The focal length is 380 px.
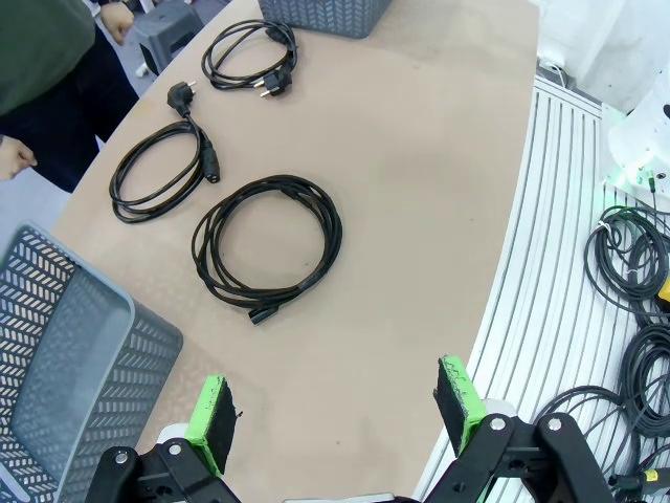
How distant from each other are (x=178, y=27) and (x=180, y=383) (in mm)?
1589

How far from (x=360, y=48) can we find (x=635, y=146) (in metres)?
0.560

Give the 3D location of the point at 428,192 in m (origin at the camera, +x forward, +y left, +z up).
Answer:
(0.455, -0.117, 0.079)

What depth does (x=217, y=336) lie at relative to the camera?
405mm

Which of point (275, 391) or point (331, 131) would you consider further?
point (331, 131)

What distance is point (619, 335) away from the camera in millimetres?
519

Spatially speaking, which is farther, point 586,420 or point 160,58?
point 160,58

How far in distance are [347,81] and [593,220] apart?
1.659ft

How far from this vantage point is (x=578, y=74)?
1461 mm

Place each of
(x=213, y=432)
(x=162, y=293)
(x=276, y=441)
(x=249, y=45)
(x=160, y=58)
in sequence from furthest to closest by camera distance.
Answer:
(x=160, y=58)
(x=249, y=45)
(x=162, y=293)
(x=276, y=441)
(x=213, y=432)

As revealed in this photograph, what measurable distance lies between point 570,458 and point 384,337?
0.327 meters

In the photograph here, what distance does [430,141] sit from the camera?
48.1 cm

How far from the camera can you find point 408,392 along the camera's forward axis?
0.376 metres

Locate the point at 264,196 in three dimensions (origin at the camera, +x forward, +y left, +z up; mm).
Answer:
(463, 87, 74)

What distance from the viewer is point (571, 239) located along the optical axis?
0.580 meters

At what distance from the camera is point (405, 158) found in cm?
47.3

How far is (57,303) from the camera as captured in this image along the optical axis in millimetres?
417

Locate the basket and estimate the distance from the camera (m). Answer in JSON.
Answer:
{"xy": [63, 357], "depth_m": 0.393}
